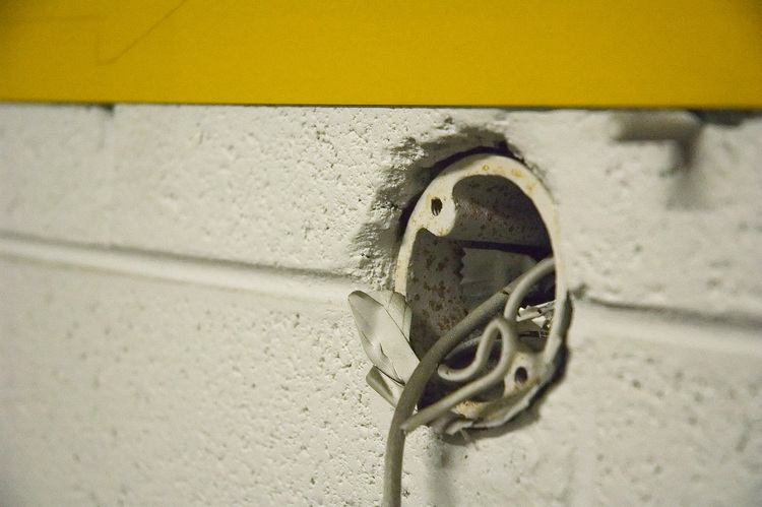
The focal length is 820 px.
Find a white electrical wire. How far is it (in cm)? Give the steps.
Position in the image: (505, 350)
Endpoints: (409, 431), (552, 258)
Span in pixels = sqrt((552 - 409)^2 + (431 - 258)^2) = 224 px
Actual span: about 6.9 cm
Distance = focal length * actual span / span in pixels = 820 * 6.9 / 224 = 25.3 cm
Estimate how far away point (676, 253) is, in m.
0.236
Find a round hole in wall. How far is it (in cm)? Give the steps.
Position in the image: (482, 268)
Endpoints: (469, 156), (502, 423)
Span in pixels = sqrt((502 - 469)^2 + (423 - 156)^2) = 269 px
Actual span: about 9.4 cm
Distance = focal length * actual span / span in pixels = 820 * 9.4 / 269 = 28.7 cm
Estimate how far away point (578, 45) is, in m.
0.243
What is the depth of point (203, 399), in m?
0.332
